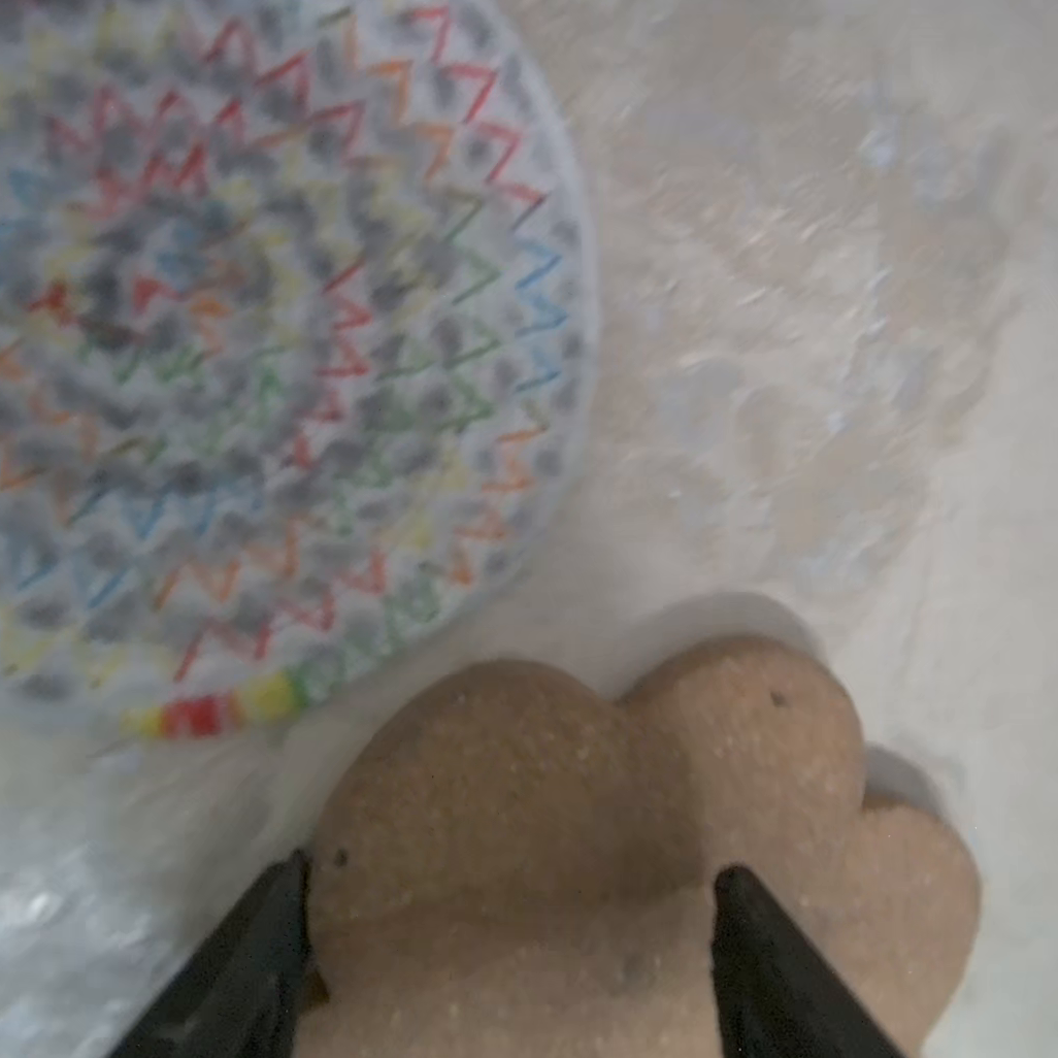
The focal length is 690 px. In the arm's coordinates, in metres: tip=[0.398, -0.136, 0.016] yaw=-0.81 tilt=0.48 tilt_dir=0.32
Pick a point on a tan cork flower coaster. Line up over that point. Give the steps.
Tan cork flower coaster: pixel (586, 835)
Going straight down, the gripper lands at: (500, 906)
Offset right in the image ≈ 0.013 m
Offset up in the image ≈ 0.009 m
Image right, in the arm's axes = (cos(yaw), sin(yaw)) = (cos(-0.81), sin(-0.81)) = (0.689, -0.724)
Image up, in the arm's axes = (-sin(yaw), cos(yaw)) = (0.724, 0.689)
Move = offset right * image right + offset up * image up = 0.013 * (0.689, -0.724) + 0.009 * (0.724, 0.689) = (0.015, -0.003) m
New position = tip + move = (0.398, -0.136) + (0.015, -0.003) = (0.413, -0.139) m
Distance to move = sqrt(0.015^2 + (-0.003)^2) = 0.015 m
Lined up before moving (within 0.02 m)? 0.015 < 0.02, so yes
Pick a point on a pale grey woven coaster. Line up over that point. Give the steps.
Pale grey woven coaster: pixel (117, 325)
Going straight down, the gripper lands at: (500, 906)
Offset right in the image ≈ -0.046 m
Offset up in the image ≈ 0.073 m
Image right, in the arm's axes = (cos(yaw), sin(yaw)) = (cos(-0.81), sin(-0.81)) = (0.689, -0.724)
Image up, in the arm's axes = (-sin(yaw), cos(yaw)) = (0.724, 0.689)
Move = offset right * image right + offset up * image up = -0.046 * (0.689, -0.724) + 0.073 * (0.724, 0.689) = (0.021, 0.084) m
New position = tip + move = (0.398, -0.136) + (0.021, 0.084) = (0.419, -0.052) m
Distance to move = sqrt(0.021^2 + 0.084^2) = 0.087 m
Lined up before moving (within 0.02 m)? 0.087 >= 0.02, so no
